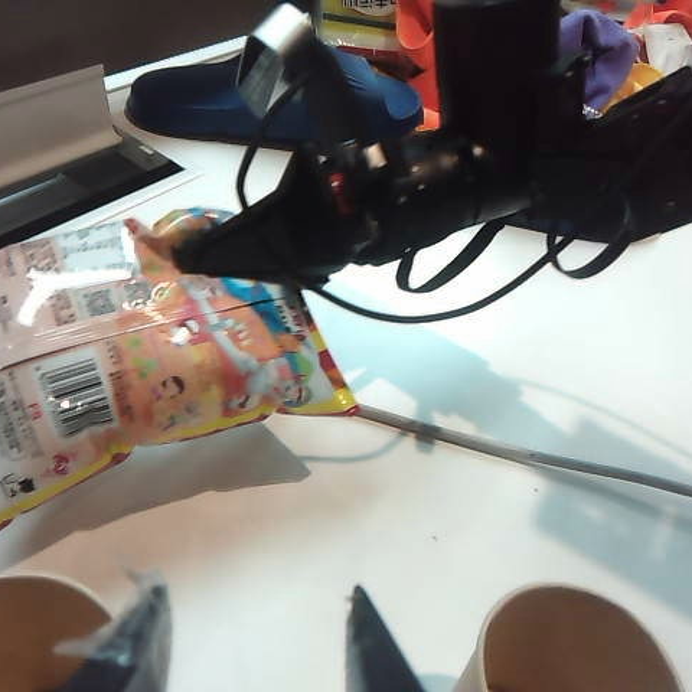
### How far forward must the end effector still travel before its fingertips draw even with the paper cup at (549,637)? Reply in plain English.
Close to 11 centimeters.

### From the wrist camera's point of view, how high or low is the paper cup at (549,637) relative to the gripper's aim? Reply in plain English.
15 centimeters down in the wrist view.

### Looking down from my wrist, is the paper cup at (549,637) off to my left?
nope

